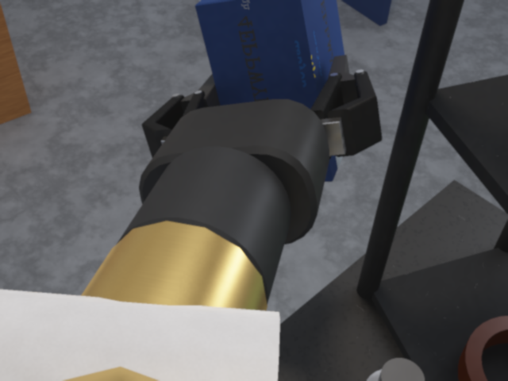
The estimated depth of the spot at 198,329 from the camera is eighteen centimetres.
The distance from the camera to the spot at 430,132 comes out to one hundred seventy-nine centimetres.
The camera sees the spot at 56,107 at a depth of one hundred eighty-two centimetres.
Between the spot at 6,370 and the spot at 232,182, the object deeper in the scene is the spot at 232,182.
